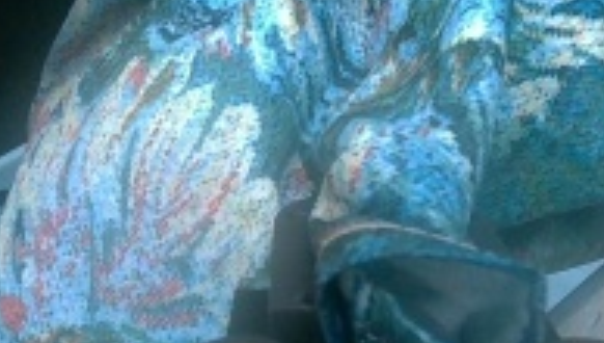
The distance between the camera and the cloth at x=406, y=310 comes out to 0.074 metres.
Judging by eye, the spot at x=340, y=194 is 0.092 metres from the camera.
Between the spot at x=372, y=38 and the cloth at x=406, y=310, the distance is 0.053 metres.
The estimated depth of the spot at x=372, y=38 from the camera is 0.112 metres.
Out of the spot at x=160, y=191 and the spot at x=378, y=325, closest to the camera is the spot at x=378, y=325.
